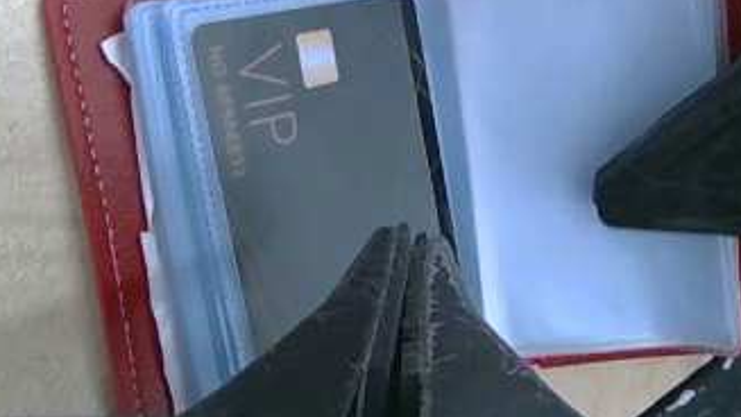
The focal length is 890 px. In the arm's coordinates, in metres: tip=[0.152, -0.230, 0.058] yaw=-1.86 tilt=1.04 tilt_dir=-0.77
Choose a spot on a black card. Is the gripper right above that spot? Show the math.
Black card: at (320, 155)
Where the gripper would land: (306, 233)
Error right in the image ≈ 0.003 m
Error up in the image ≈ 0.015 m
Image right, in the arm's axes = (cos(yaw), sin(yaw)) = (cos(-1.86), sin(-1.86)) = (-0.285, -0.958)
Image up, in the arm's axes = (-sin(yaw), cos(yaw)) = (0.958, -0.285)
Move = error right × image right + error up × image up = 0.003 × (-0.285, -0.958) + 0.015 × (0.958, -0.285) = (0.014, -0.007) m
Target = tip + move = (0.152, -0.230) + (0.014, -0.007) = (0.166, -0.237) m
Length of the move = √(0.014² + (-0.007)²) = 0.016 m
Lined up (within 0.02 m)? 0.016 < 0.02, so yes
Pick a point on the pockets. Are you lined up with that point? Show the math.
Pockets: at (581, 125)
Where the gripper would land: (306, 233)
Error right in the image ≈ 0.057 m
Error up in the image ≈ 0.022 m
Image right, in the arm's axes = (cos(yaw), sin(yaw)) = (cos(-1.86), sin(-1.86)) = (-0.285, -0.958)
Image up, in the arm's axes = (-sin(yaw), cos(yaw)) = (0.958, -0.285)
Move = error right × image right + error up × image up = 0.057 × (-0.285, -0.958) + 0.022 × (0.958, -0.285) = (0.005, -0.061) m
Target = tip + move = (0.152, -0.230) + (0.005, -0.061) = (0.157, -0.291) m
Length of the move = √(0.005² + (-0.061)²) = 0.061 m
Lined up (within 0.02 m)? 0.061 ≥ 0.02, so no
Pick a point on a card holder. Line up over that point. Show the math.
Card holder: at (87, 171)
Where the gripper would land: (306, 233)
Error right in the image ≈ -0.039 m
Error up in the image ≈ 0.013 m
Image right, in the arm's axes = (cos(yaw), sin(yaw)) = (cos(-1.86), sin(-1.86)) = (-0.285, -0.958)
Image up, in the arm's axes = (-sin(yaw), cos(yaw)) = (0.958, -0.285)
Move = error right × image right + error up × image up = -0.039 × (-0.285, -0.958) + 0.013 × (0.958, -0.285) = (0.024, 0.034) m
Target = tip + move = (0.152, -0.230) + (0.024, 0.034) = (0.176, -0.196) m
Length of the move = √(0.024² + 0.034²) = 0.042 m
Lined up already (within 0.02 m)? 0.042 ≥ 0.02, so no
